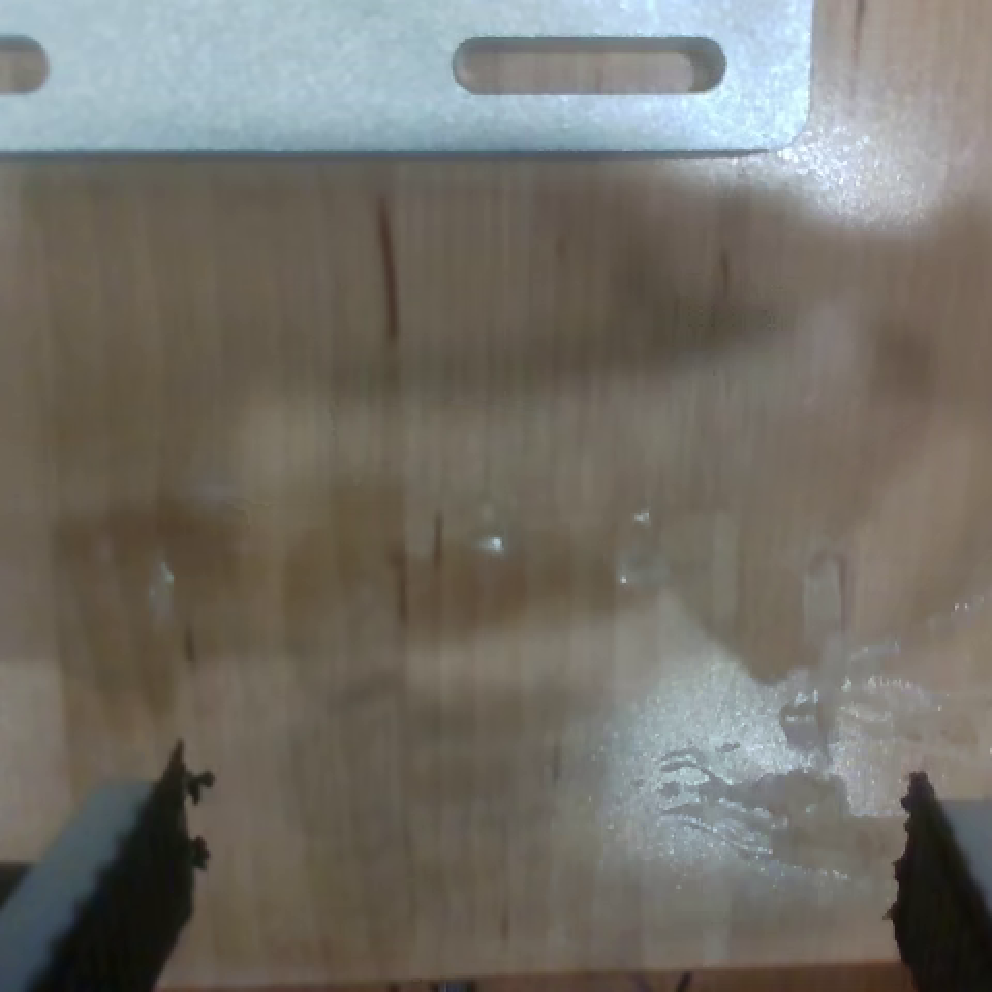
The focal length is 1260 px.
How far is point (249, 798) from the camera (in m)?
0.168
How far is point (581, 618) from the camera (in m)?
0.166
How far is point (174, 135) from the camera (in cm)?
14.6
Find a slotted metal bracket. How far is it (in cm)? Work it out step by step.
Location: (149, 73)
Opposite edges: (48, 77), (809, 77)
Size in the image = 809 - 48 = 761 px
Physical size ~ 8.7 cm
Distance = focal length * physical size / size in the image = 1260 * 8.7 / 761 = 14.4 cm
